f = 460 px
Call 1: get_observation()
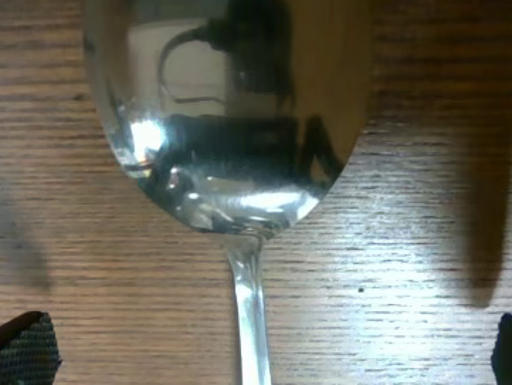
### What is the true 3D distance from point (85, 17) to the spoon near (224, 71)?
0.9 inches

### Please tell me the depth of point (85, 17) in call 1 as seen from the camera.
2.7 inches

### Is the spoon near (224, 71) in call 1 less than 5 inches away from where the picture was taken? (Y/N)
Y

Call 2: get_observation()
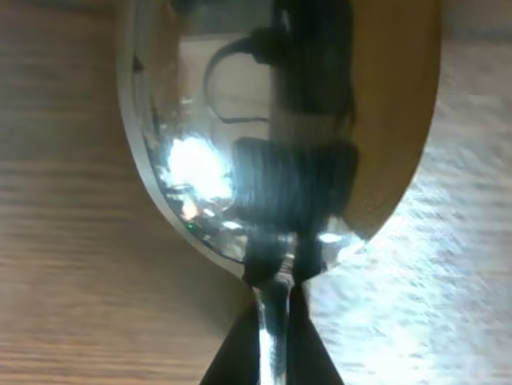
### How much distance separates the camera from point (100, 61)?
2.7 inches

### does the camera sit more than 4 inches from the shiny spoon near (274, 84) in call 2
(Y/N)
N

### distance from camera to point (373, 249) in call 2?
3.4 inches

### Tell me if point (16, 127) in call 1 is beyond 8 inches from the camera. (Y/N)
N

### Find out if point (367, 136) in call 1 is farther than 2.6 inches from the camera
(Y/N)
Y

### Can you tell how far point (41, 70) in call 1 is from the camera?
3.1 inches

